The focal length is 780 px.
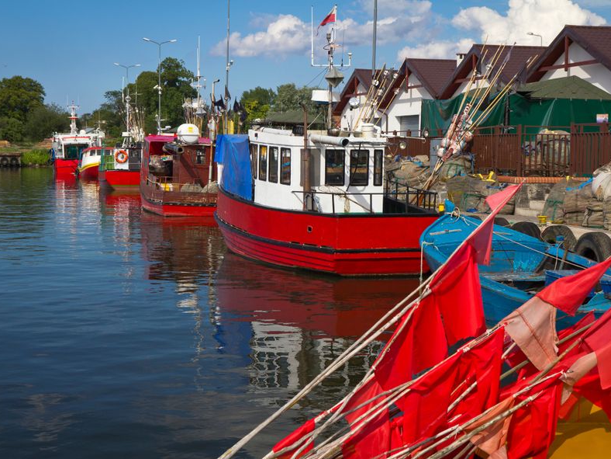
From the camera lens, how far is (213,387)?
31.4 feet

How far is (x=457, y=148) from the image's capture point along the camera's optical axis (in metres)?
26.0

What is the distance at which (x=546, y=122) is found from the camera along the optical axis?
2800 cm

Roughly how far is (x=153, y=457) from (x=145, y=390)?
6.32ft

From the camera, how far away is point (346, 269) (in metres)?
16.2

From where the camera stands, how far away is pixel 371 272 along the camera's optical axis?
1628 centimetres

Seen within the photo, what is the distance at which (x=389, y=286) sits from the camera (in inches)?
627

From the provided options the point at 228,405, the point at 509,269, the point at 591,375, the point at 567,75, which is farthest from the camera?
the point at 567,75

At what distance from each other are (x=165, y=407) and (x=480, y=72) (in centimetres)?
2703

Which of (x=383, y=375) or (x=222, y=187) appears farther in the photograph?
(x=222, y=187)

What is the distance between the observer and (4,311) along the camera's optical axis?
45.1 ft

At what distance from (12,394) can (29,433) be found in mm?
1352

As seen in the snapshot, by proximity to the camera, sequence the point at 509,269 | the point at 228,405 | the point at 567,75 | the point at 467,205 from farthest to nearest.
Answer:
the point at 567,75
the point at 467,205
the point at 509,269
the point at 228,405

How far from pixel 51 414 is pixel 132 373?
1.57m

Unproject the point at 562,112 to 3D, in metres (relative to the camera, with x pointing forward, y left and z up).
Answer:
(27.72, -9.14, 4.16)

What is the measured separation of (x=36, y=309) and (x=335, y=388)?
6822mm

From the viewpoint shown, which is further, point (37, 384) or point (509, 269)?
point (509, 269)

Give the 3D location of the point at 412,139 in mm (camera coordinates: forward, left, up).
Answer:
(34772, -4752, 4009)

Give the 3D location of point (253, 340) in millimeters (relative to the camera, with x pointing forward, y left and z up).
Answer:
(11845, 782, -1683)

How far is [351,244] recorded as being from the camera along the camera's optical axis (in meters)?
15.9

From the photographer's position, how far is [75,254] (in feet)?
67.5

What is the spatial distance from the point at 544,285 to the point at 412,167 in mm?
17406

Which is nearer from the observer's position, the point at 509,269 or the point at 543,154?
the point at 509,269
